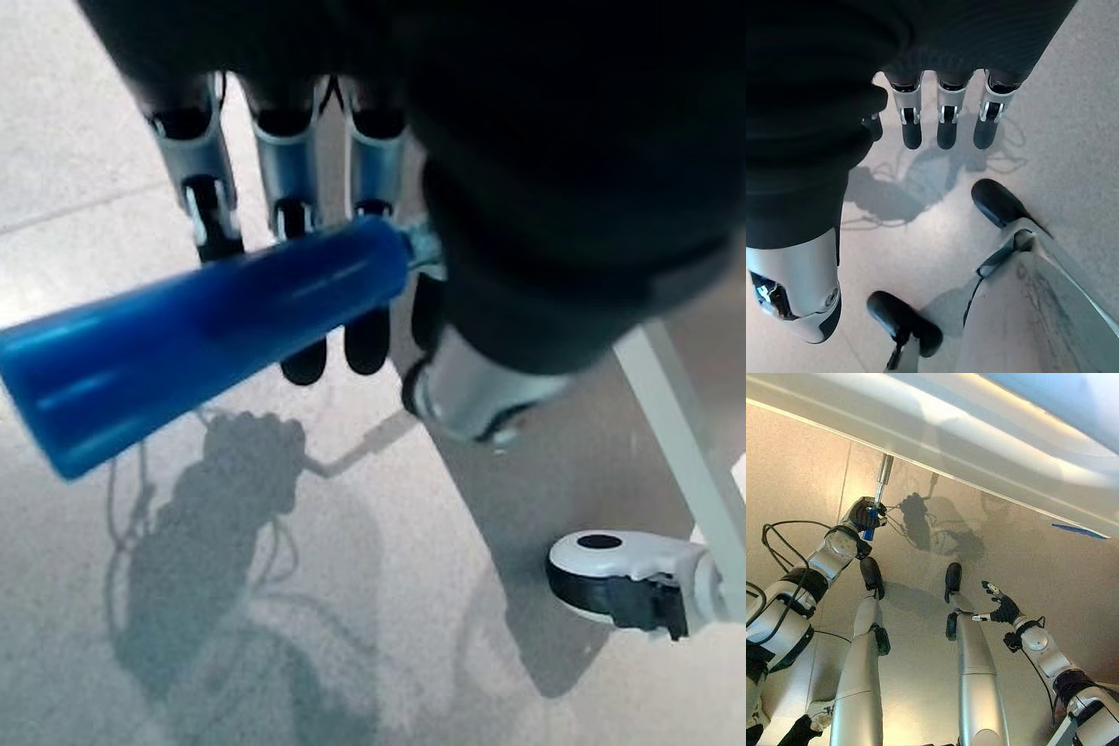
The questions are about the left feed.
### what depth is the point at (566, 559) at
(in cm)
50.9 centimetres.

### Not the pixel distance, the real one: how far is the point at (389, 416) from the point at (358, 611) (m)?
0.186 metres.

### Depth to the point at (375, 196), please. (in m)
0.148 metres.

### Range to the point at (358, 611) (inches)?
17.4 inches.

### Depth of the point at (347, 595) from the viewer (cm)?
44.0 centimetres.

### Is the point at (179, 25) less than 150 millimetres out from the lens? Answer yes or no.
Yes.

